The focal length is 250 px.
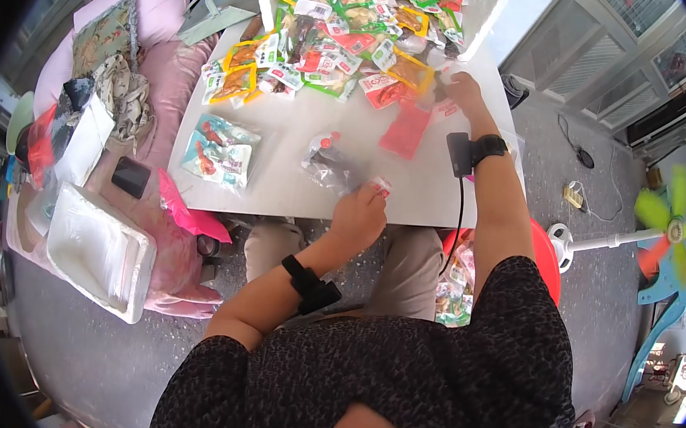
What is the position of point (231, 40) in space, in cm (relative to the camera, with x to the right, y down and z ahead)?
(-29.8, -44.6, 48.9)

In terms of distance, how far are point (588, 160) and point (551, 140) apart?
1.295ft

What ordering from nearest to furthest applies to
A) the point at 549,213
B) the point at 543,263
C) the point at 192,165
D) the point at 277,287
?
1. the point at 277,287
2. the point at 192,165
3. the point at 543,263
4. the point at 549,213

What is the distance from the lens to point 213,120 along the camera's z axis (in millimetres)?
439

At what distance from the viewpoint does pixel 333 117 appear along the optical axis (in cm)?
47.4

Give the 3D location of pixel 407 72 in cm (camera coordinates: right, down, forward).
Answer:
(13.5, -30.7, 47.1)

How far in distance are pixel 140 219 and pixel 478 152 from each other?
0.72 metres

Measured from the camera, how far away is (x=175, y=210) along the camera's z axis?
0.42 meters

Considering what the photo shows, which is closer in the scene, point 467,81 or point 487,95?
point 467,81

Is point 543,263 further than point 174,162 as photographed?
Yes

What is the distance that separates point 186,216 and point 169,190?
0.07 metres

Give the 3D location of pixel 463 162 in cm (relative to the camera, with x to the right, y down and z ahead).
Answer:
(18.7, -8.1, 35.5)

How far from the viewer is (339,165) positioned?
426 mm

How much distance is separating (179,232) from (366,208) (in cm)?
50.2

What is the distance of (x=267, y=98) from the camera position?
1.541 ft

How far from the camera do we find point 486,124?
0.34 meters

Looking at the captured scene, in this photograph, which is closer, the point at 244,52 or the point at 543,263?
the point at 244,52

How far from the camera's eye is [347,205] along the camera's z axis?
1.236 ft

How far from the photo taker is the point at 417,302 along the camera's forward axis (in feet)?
1.46

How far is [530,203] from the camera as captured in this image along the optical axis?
0.98 metres

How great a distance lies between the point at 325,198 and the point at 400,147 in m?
0.17

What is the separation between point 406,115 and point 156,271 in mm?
649

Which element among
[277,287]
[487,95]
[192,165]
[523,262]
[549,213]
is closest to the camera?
[523,262]
